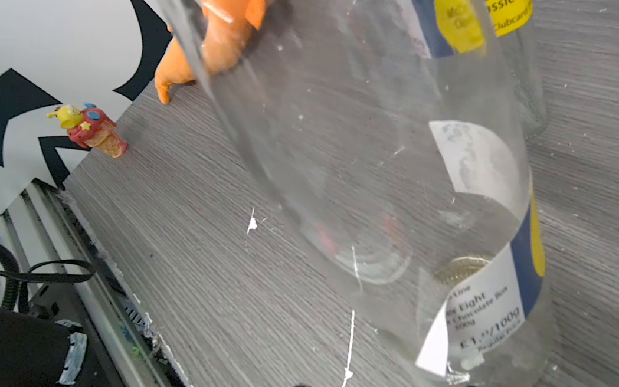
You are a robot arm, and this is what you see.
Between point (570, 246) and point (94, 376), which is at greater depth?
point (94, 376)

Report the depth value at point (586, 209). Use m.
0.18 m

So how far away from us is point (134, 68) in this picture in m?
0.61 m

Would point (79, 17) be farther from the viewpoint than point (302, 249)? True or false?
true

